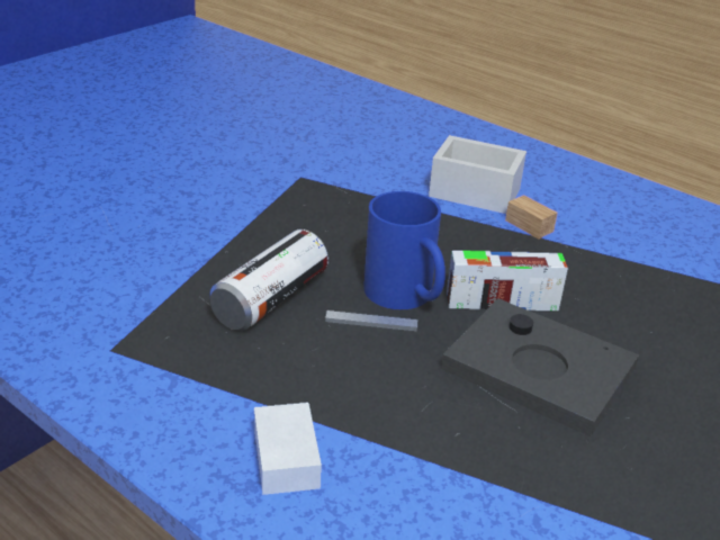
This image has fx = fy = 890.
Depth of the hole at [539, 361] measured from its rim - 0.2 in
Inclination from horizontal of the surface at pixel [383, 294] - 90 degrees
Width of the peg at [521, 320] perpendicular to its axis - 0.9 in
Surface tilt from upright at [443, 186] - 0 degrees
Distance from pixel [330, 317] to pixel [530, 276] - 8.2 in
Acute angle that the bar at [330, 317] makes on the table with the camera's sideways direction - 6 degrees
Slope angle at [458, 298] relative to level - 90 degrees
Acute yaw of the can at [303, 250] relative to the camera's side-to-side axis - 56 degrees
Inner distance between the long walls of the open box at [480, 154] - 2.2 in
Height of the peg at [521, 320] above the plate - 0.3 in
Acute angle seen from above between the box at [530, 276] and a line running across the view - 2 degrees
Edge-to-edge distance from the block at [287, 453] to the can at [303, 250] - 5.0 in
